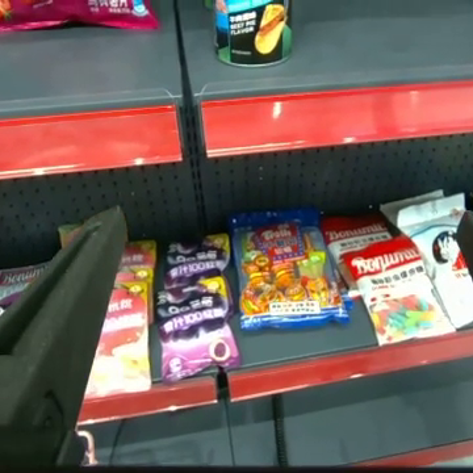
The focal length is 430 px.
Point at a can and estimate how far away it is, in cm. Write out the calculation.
Position in the image: (252, 20)
Opposite edges: (216, 33), (291, 33)
Size in pixels = 291 - 216 = 75 px
Actual size: about 6.0 cm
Distance from the camera = focal length * actual size / size in pixels = 430 * 6.0 / 75 = 34.4 cm
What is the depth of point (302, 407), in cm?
96.0
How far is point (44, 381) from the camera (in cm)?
7.7
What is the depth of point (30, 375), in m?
0.07
